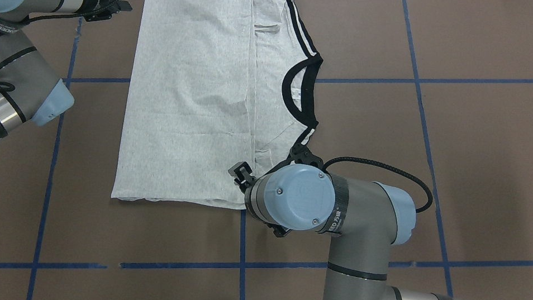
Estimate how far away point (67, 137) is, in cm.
84.6
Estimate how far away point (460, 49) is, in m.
0.935
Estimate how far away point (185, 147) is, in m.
0.834
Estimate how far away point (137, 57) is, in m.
0.916
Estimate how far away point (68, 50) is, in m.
0.926
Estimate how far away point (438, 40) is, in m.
0.940
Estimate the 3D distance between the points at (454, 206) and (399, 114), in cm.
22.3
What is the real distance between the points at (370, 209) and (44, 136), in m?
0.707
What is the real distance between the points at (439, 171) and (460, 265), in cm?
18.7
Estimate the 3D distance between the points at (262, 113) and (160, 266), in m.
0.377
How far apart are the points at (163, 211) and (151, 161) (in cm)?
11.0
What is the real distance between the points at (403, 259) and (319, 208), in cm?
41.6
